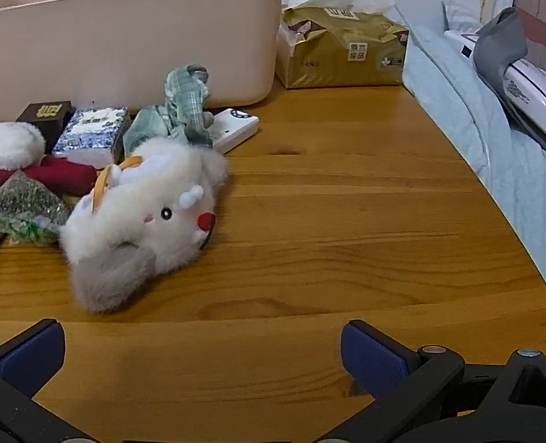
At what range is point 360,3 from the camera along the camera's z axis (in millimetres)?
415

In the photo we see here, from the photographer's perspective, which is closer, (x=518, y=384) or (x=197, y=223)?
(x=518, y=384)

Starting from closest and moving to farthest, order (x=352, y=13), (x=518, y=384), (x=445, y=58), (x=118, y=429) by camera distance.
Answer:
(x=518, y=384)
(x=118, y=429)
(x=352, y=13)
(x=445, y=58)

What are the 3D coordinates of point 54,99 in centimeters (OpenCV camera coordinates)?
(-17.9, -10.3, 31.8)

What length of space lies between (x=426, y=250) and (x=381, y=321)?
6.8 cm

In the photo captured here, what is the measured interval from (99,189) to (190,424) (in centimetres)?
13.4

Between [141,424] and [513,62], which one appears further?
[513,62]

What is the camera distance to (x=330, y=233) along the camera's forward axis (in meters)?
0.27

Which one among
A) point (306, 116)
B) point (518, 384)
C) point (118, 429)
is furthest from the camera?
point (306, 116)

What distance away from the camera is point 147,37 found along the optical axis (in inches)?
11.77

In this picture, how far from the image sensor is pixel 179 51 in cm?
31.5

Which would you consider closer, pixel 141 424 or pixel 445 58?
pixel 141 424

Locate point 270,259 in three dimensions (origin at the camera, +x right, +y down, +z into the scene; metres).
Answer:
(-0.001, 0.022, 0.248)

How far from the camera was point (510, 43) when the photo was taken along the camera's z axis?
0.53 meters

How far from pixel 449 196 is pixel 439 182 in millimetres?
18

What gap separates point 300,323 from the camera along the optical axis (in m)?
0.22

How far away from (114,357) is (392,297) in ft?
0.49

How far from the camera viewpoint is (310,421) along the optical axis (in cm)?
17.7

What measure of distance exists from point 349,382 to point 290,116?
0.815 feet

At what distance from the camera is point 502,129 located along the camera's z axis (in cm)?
47.8

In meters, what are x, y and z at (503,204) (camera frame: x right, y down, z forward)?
(0.278, -0.020, 0.468)

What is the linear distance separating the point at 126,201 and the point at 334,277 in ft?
0.40

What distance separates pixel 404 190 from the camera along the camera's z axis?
0.31 metres
